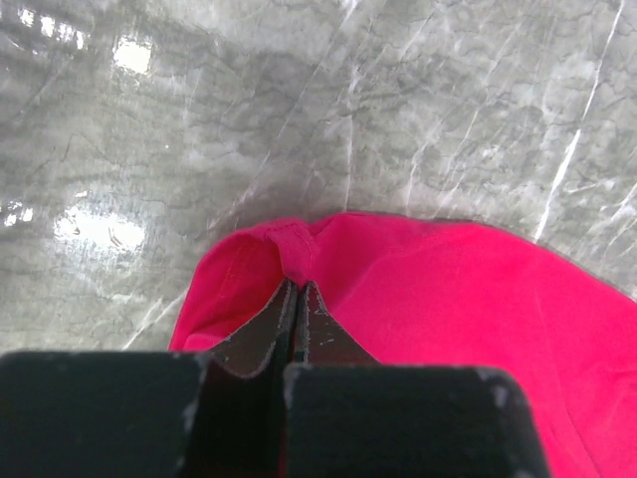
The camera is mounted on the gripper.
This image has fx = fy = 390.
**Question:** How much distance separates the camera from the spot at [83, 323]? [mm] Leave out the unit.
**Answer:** 168

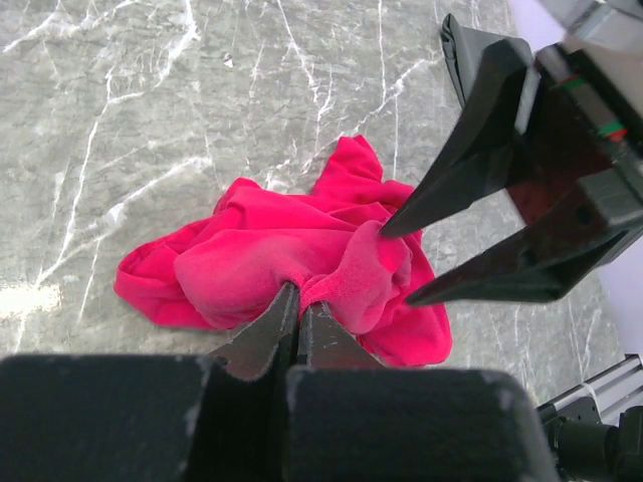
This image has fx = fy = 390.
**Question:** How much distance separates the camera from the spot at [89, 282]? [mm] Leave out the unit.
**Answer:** 271

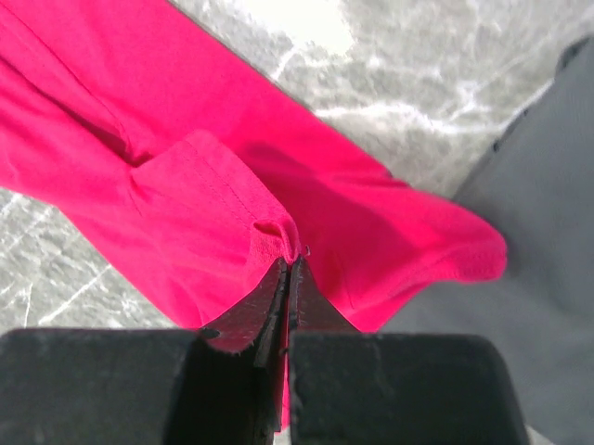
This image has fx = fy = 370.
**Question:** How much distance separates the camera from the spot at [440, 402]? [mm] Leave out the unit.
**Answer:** 30

